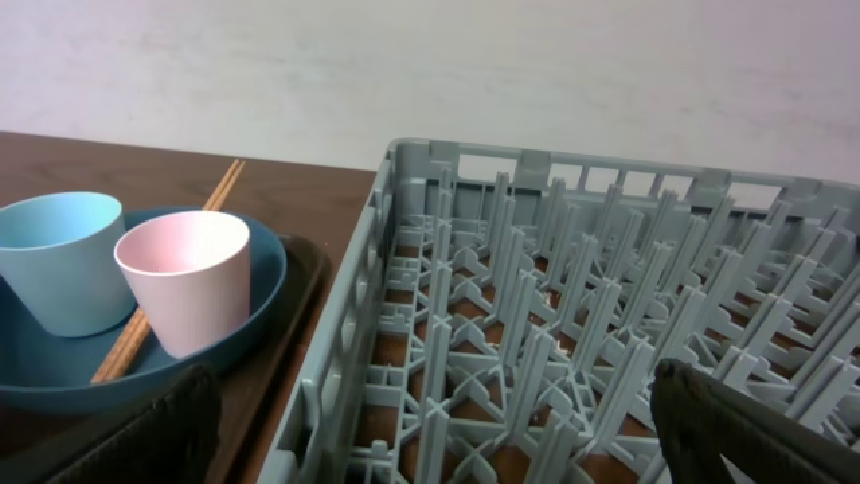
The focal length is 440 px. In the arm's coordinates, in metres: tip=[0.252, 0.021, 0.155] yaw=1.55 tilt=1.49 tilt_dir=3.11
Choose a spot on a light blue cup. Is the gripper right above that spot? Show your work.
Light blue cup: pixel (61, 227)
Where the gripper would land: below the picture
Error right in the picture: about -0.259 m
Error up in the picture: about 0.208 m
Picture right, in the arm's axes = (cos(yaw), sin(yaw)) = (cos(1.55), sin(1.55)) = (0.021, 1.000)
Picture up, in the arm's axes = (-sin(yaw), cos(yaw)) = (-1.000, 0.021)
Move = error right * picture right + error up * picture up = -0.259 * (0.021, 1.000) + 0.208 * (-1.000, 0.021) = (-0.213, -0.255) m
New position = tip + move = (0.252, 0.021) + (-0.213, -0.255) = (0.039, -0.234) m
Distance to move = sqrt((-0.213)^2 + (-0.255)^2) = 0.332 m
Lined up (within 0.02 m)? 0.332 >= 0.02, so no
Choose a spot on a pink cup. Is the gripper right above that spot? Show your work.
Pink cup: pixel (183, 256)
Where the gripper would land: below the picture
Error right in the picture: about -0.167 m
Error up in the picture: about 0.195 m
Picture right, in the arm's axes = (cos(yaw), sin(yaw)) = (cos(1.55), sin(1.55)) = (0.021, 1.000)
Picture up, in the arm's axes = (-sin(yaw), cos(yaw)) = (-1.000, 0.021)
Move = error right * picture right + error up * picture up = -0.167 * (0.021, 1.000) + 0.195 * (-1.000, 0.021) = (-0.199, -0.163) m
New position = tip + move = (0.252, 0.021) + (-0.199, -0.163) = (0.053, -0.142) m
Distance to move = sqrt((-0.199)^2 + (-0.163)^2) = 0.257 m
Lined up (within 0.02 m)? 0.257 >= 0.02, so no
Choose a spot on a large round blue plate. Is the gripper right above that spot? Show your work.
Large round blue plate: pixel (49, 363)
Where the gripper would land: below the picture
Error right in the picture: about -0.242 m
Error up in the picture: about 0.141 m
Picture right, in the arm's axes = (cos(yaw), sin(yaw)) = (cos(1.55), sin(1.55)) = (0.021, 1.000)
Picture up, in the arm's axes = (-sin(yaw), cos(yaw)) = (-1.000, 0.021)
Move = error right * picture right + error up * picture up = -0.242 * (0.021, 1.000) + 0.141 * (-1.000, 0.021) = (-0.146, -0.239) m
New position = tip + move = (0.252, 0.021) + (-0.146, -0.239) = (0.106, -0.218) m
Distance to move = sqrt((-0.146)^2 + (-0.239)^2) = 0.280 m
Lined up (within 0.02 m)? 0.280 >= 0.02, so no
